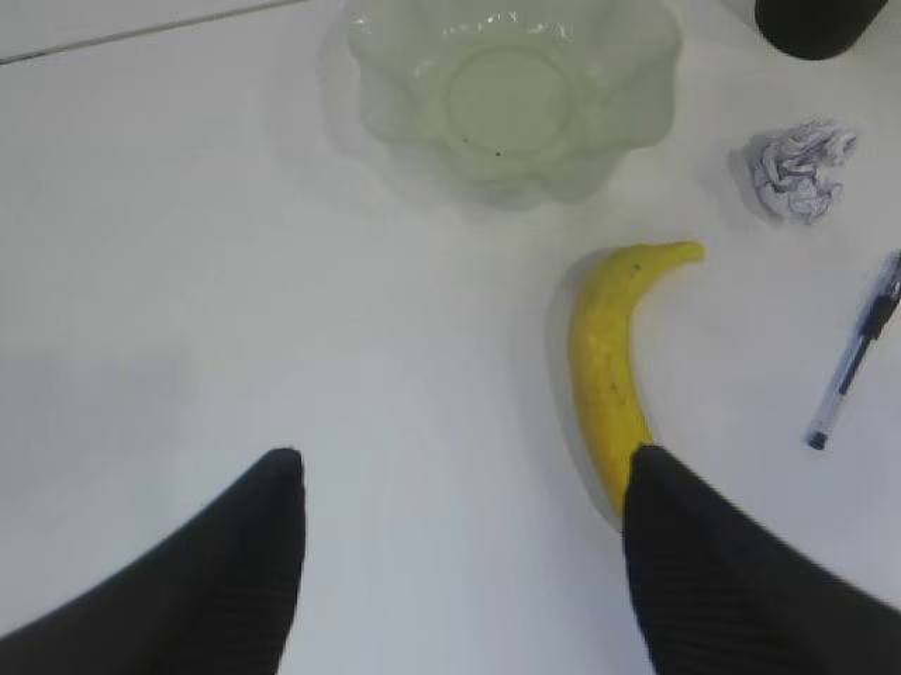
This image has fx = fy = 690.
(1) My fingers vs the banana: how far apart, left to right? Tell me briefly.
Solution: It comes to 8.7 centimeters right.
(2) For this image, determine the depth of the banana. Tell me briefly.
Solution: About 39.8 centimeters.
